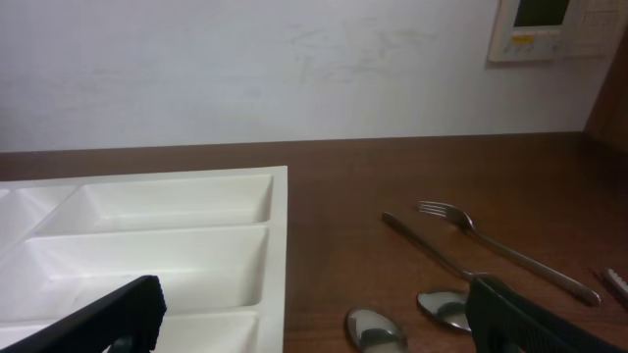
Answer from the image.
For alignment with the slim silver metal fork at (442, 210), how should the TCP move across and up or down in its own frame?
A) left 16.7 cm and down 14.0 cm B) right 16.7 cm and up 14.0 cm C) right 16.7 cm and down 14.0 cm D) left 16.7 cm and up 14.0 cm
C
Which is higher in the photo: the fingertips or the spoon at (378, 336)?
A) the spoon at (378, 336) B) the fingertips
B
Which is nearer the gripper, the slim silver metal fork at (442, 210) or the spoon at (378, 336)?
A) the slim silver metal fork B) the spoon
B
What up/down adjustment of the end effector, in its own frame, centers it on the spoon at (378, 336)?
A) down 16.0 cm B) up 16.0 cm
A
